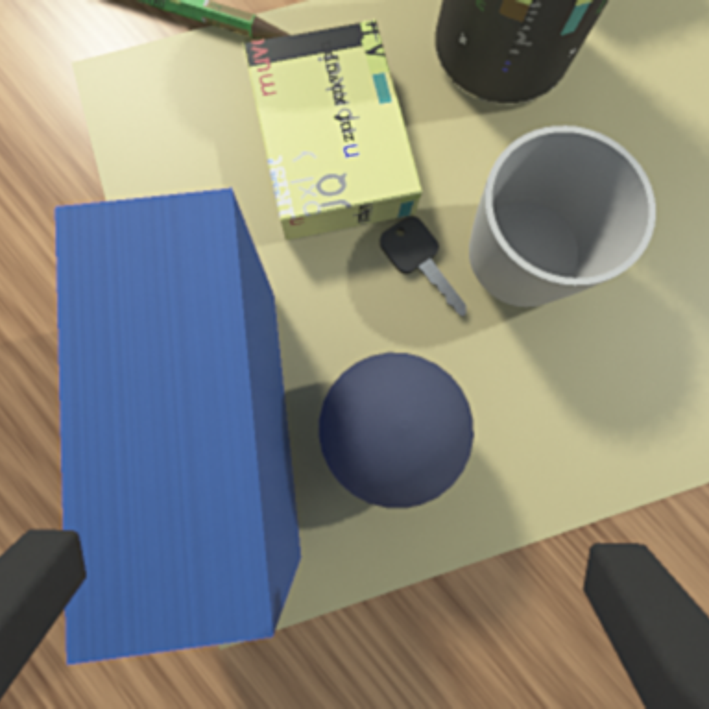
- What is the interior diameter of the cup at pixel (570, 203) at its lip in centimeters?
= 6
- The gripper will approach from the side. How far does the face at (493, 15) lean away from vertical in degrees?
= 0
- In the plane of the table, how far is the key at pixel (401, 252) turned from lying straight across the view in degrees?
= 54
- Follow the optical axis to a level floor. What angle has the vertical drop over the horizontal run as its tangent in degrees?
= 79
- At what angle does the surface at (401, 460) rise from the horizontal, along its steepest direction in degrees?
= 24
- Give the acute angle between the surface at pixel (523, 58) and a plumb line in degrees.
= 0
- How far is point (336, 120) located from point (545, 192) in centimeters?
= 10
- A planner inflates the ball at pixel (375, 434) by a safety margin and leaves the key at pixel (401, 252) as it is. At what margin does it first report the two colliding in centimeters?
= 4
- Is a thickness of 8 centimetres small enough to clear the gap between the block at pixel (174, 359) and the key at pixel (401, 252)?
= no
